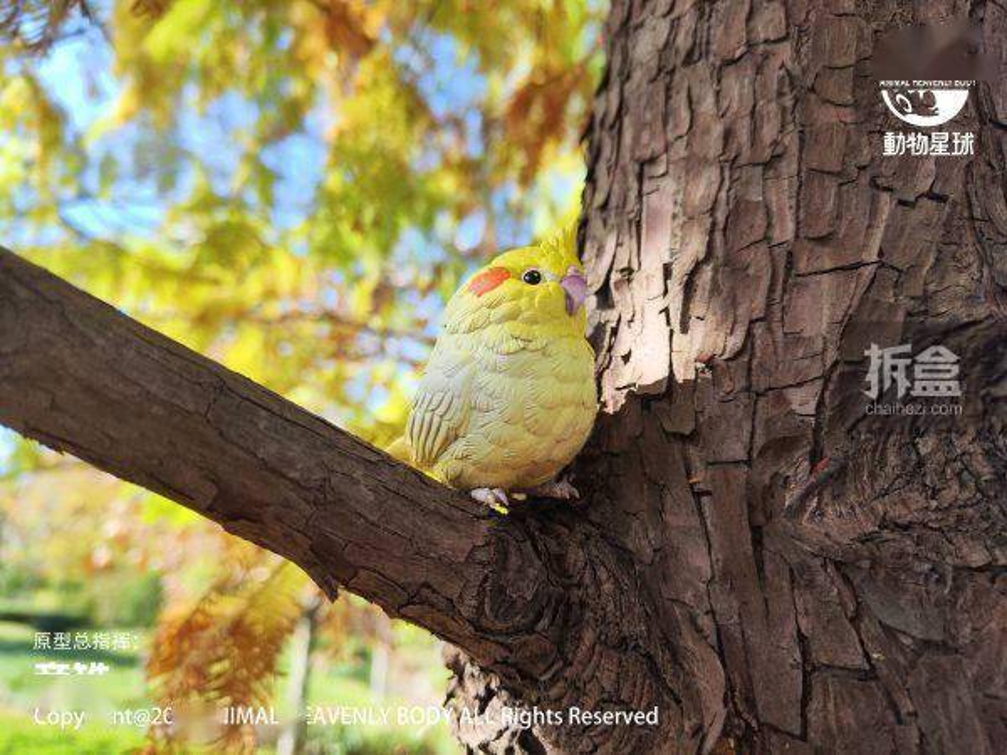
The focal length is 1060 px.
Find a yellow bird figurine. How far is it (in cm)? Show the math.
Location: (509, 380)
Endpoints: (479, 500), (549, 239)
Size in the image = √((549 - 479)² + (500 - 239)²) = 270 px
True size ≈ 9.5 cm
Depth = focal length × true size / size in the image = 1060 × 9.5 / 270 = 37.3 cm
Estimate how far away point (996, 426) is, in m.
0.357
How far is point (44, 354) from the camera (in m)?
0.280
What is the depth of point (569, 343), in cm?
37.5
